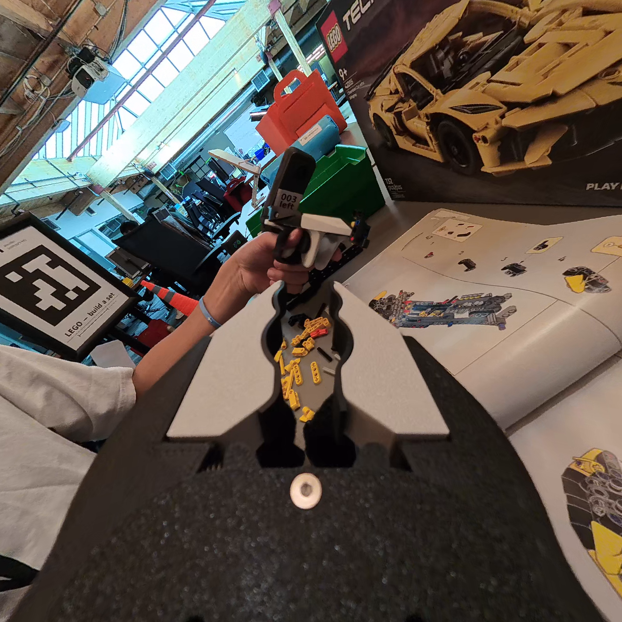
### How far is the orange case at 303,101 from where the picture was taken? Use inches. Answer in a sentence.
The distance between the lens and the orange case at 303,101 is 45.1 inches.

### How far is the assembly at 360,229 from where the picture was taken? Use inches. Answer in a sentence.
The distance between the lens and the assembly at 360,229 is 9.8 inches.

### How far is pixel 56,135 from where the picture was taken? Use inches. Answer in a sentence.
The distance between the lens and pixel 56,135 is 180.9 inches.

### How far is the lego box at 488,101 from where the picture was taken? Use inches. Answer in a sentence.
The distance between the lens and the lego box at 488,101 is 9.3 inches.

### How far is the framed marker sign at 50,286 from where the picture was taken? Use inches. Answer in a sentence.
The distance between the lens and the framed marker sign at 50,286 is 24.6 inches.

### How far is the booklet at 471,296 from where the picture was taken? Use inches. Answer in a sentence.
The distance between the lens and the booklet at 471,296 is 8.8 inches.

